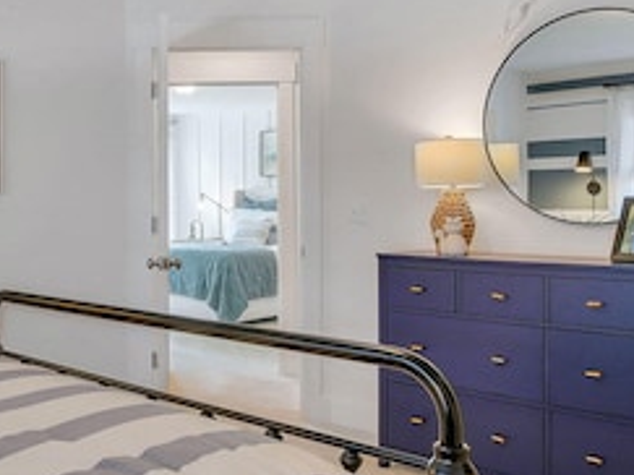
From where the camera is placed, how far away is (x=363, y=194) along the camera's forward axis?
4235 mm

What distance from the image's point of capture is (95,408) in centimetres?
152

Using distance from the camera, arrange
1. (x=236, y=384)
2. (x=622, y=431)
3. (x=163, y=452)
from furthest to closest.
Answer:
(x=236, y=384)
(x=622, y=431)
(x=163, y=452)

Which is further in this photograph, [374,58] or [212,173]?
[212,173]

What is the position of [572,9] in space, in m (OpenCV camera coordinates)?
(1.02, -0.95, 3.69)

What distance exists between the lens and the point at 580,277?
10.5ft

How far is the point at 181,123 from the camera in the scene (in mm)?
8936

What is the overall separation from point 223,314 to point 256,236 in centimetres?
146

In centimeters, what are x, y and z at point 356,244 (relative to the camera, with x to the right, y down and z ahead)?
(17, 4, 425)

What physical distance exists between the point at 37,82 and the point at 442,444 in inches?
119

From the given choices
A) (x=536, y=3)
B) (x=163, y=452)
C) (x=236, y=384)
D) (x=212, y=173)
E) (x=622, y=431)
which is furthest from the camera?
(x=212, y=173)

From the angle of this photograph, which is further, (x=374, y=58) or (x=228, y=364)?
(x=228, y=364)

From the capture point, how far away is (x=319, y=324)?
4.31 m

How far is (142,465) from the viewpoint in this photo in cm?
124

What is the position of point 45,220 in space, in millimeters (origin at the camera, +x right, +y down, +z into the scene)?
(-1327, -83, 3761)

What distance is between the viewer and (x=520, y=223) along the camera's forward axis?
3.83 metres

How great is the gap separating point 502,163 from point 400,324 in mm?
858

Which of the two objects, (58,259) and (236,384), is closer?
(58,259)

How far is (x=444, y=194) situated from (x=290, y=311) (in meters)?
1.45

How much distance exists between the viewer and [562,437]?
10.7ft

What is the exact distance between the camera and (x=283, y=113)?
17.2 ft

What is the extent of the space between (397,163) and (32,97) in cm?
182

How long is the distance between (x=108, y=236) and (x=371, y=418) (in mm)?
1630
